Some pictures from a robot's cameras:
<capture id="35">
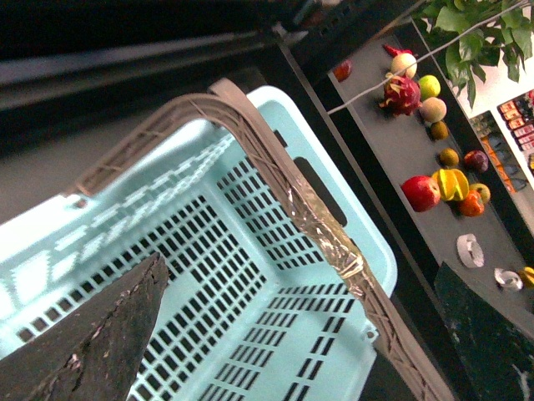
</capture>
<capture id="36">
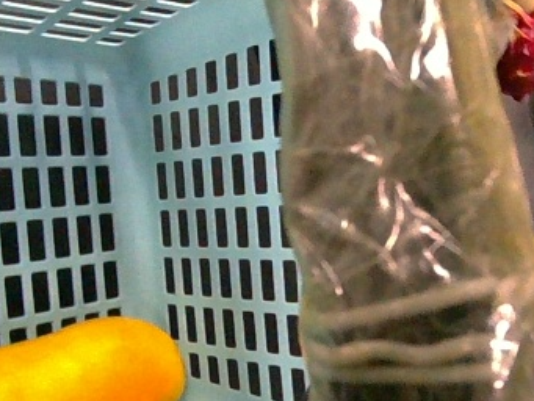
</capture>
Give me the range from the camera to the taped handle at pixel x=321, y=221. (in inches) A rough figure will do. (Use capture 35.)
Approximately 7 inches.
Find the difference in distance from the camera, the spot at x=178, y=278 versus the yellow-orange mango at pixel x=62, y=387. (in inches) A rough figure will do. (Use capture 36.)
Approximately 3 inches.
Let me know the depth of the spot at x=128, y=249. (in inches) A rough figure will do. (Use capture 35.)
Approximately 17 inches.
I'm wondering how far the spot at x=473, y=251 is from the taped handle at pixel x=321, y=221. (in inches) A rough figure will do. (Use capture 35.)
Approximately 43 inches.
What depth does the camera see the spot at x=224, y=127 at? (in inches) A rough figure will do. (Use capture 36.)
Approximately 13 inches.
